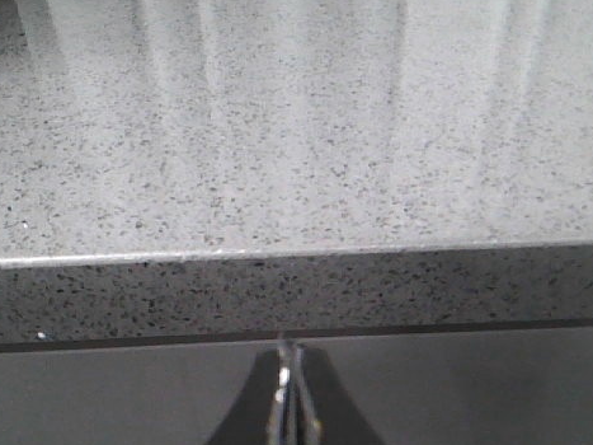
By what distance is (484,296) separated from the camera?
9.17 inches

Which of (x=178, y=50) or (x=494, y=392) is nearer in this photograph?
(x=494, y=392)

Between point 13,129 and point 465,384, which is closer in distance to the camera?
point 465,384

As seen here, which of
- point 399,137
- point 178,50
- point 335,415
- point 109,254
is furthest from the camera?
point 178,50

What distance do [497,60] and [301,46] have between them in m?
0.111

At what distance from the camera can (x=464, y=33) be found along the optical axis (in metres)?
0.381

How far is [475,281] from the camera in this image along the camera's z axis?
0.750ft

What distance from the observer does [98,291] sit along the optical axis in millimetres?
223

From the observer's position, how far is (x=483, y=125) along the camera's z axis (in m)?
0.288

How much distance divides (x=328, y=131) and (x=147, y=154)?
82 millimetres

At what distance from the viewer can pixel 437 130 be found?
0.285 meters

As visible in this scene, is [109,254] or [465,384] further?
[465,384]

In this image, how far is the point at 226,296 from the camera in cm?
22.7

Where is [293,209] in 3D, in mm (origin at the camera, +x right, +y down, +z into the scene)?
(-1, -5, 237)

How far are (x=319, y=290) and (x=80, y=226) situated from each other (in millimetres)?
91

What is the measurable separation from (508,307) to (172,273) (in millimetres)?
126

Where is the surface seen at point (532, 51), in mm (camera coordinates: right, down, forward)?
(134, -97, 358)

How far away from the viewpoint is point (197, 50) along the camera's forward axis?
1.197 feet

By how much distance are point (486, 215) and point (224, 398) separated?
5.10 inches

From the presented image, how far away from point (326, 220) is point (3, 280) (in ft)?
0.382

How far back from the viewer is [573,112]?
296 millimetres

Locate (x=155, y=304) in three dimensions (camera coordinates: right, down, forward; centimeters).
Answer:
(-5.2, 3.0, 22.8)

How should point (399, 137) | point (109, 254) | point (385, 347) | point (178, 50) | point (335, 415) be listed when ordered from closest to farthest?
1. point (335, 415)
2. point (109, 254)
3. point (385, 347)
4. point (399, 137)
5. point (178, 50)
